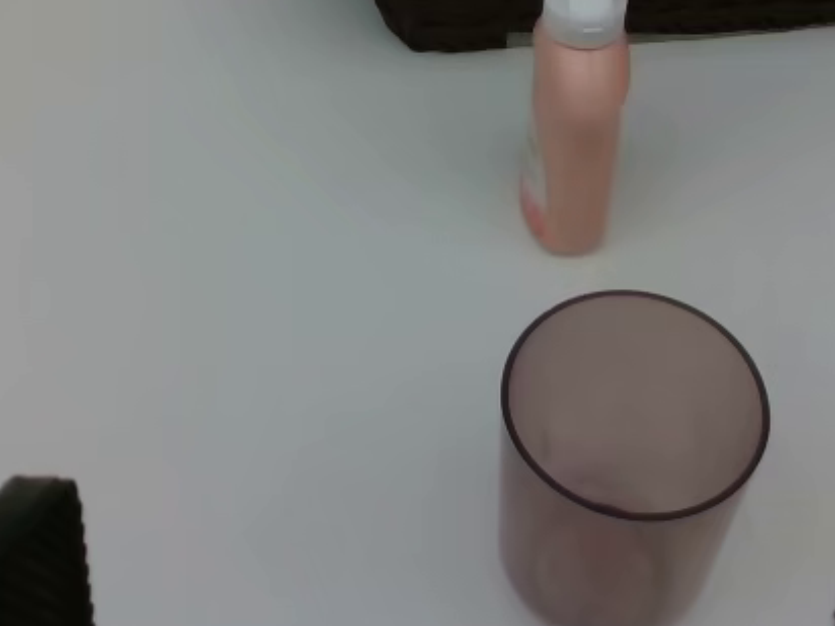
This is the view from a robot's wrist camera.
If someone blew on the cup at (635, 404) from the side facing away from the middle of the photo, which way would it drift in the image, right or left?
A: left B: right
A
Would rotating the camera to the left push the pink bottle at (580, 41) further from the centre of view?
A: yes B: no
A
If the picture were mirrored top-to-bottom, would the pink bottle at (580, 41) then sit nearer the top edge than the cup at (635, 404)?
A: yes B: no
B
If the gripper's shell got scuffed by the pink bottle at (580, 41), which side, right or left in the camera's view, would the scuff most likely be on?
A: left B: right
B
